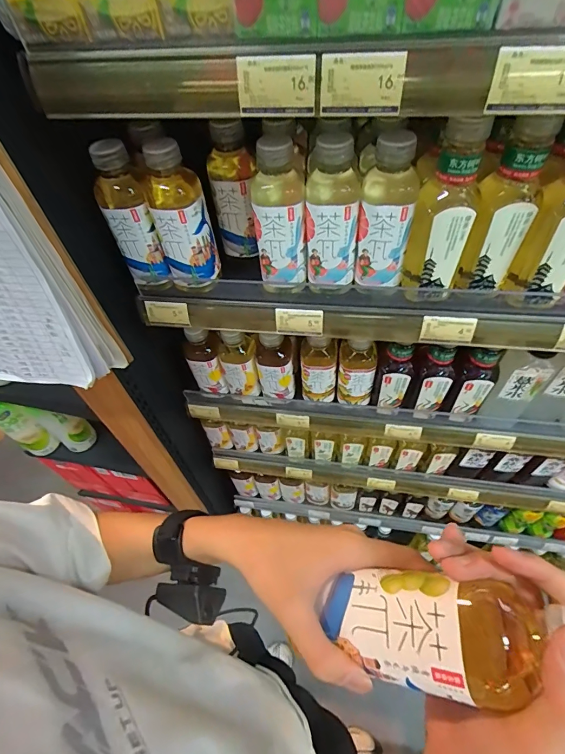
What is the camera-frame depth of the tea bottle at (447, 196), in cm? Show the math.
Edges: (467, 117), (425, 298)
Actual size across the line of sight: about 21.4 cm
Size in pixels = sqrt((467 - 425)^2 + (298 - 117)^2) = 186 px
Focal length: about 370 px
Distance from the camera = focal length * actual size / size in pixels = 370 * 21.4 / 186 = 42.6 cm
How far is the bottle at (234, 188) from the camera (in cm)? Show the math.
Edges: (230, 118), (233, 257)
Actual size across the line of sight: about 18.9 cm
Size in pixels = sqrt((233 - 230)^2 + (257 - 118)^2) = 139 px
Distance from the camera = focal length * actual size / size in pixels = 370 * 18.9 / 139 = 50.3 cm
